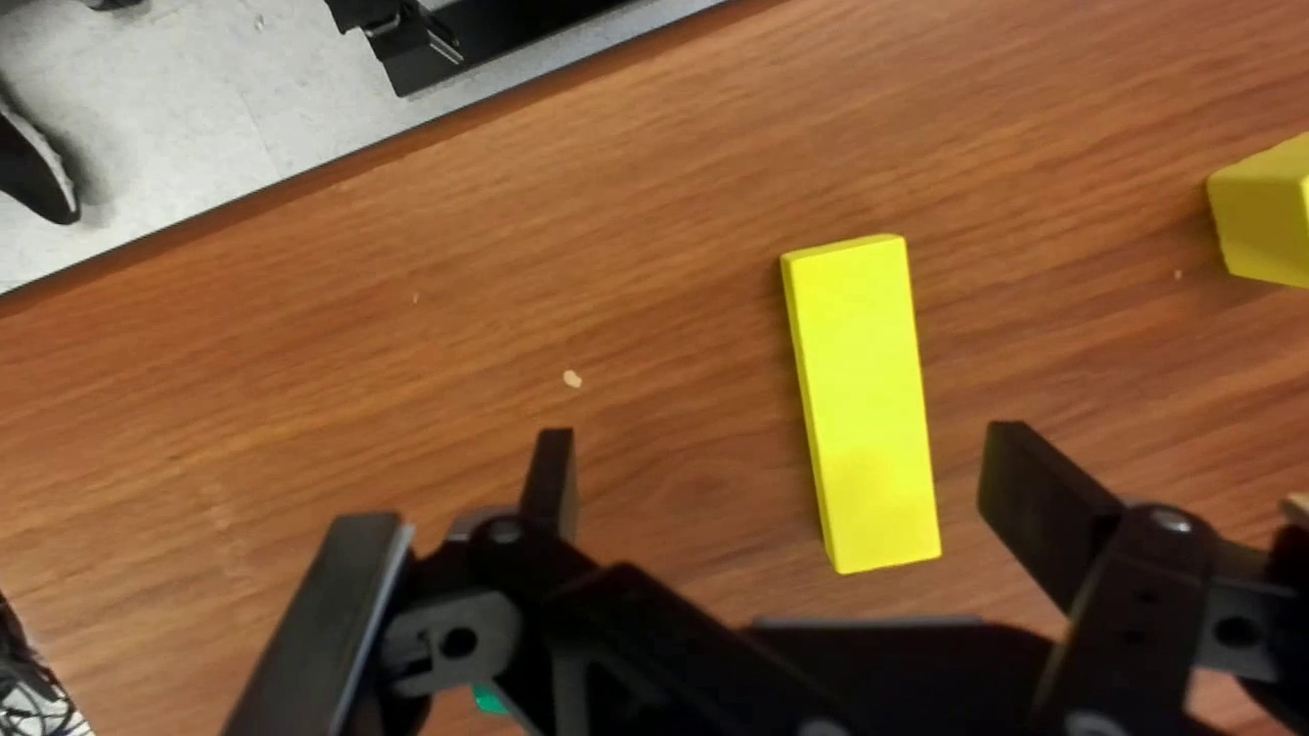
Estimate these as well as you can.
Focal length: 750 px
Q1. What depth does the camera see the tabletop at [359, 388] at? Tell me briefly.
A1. 8.5 inches from the camera.

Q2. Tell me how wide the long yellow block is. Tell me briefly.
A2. Best guess: 1.3 inches.

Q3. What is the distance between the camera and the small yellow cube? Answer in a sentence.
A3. That's 7.2 inches.

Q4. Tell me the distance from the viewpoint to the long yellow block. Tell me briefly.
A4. Somewhere near 7.9 inches.

